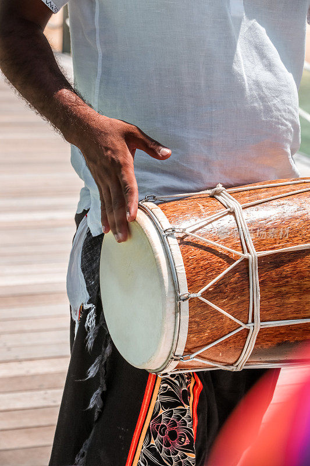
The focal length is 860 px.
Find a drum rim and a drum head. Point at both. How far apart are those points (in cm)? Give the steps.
Drum rim: pixel (177, 283), depth: about 121.2 cm
Drum head: pixel (138, 295), depth: about 129.0 cm
Difference across the image: about 6.0 cm
Depth difference = 129.0 - 121.2 = 7.8 cm
Distance = sqrt(difference across the image^2 + depth difference^2) = sqrt(6.0^2 + 7.8^2) = 9.8 cm
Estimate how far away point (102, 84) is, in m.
1.378
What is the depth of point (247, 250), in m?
1.251
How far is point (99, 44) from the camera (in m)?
1.364
